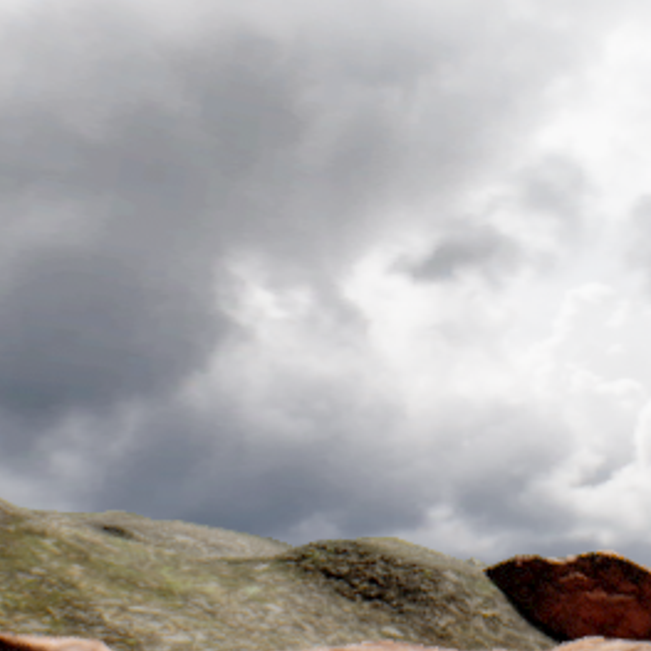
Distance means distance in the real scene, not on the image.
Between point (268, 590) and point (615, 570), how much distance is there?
25.9m

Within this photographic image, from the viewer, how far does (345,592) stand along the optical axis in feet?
197

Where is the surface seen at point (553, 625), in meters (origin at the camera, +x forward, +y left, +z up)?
(61.78, -17.65, -21.59)

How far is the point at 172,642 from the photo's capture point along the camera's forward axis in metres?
43.4

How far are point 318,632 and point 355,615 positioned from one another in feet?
15.2

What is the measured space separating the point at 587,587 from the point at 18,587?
3894 centimetres

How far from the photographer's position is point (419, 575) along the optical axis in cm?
6113

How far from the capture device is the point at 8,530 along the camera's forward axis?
61.4 metres

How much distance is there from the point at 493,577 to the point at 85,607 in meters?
32.8

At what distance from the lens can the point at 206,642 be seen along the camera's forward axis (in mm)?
43949

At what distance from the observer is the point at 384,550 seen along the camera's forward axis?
6929 centimetres

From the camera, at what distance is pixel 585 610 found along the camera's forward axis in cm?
6118

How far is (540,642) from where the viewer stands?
57.3 metres

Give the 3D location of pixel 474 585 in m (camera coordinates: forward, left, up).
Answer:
(63.23, -12.01, -18.90)

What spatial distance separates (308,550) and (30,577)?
22676mm

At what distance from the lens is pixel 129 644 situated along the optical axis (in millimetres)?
42224

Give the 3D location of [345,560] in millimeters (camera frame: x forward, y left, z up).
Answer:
(65176, -2492, -17059)
